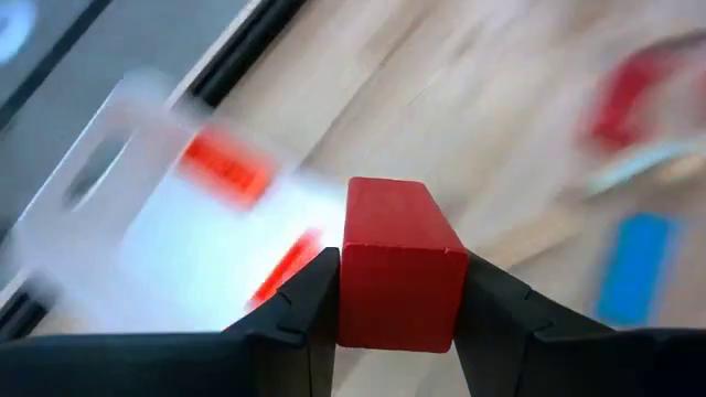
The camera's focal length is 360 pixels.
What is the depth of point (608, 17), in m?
0.299
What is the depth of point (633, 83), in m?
0.285
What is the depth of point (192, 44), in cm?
133.5
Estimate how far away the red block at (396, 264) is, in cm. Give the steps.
Actual size ≈ 2.9 cm
Edge pixels: (342, 260), (464, 271)
Size in pixels = sqrt((464 - 342)^2 + (271 - 260)^2) = 122 px
Distance from the camera = focal length * actual size / size in pixels = 360 * 2.9 / 122 = 8.6 cm
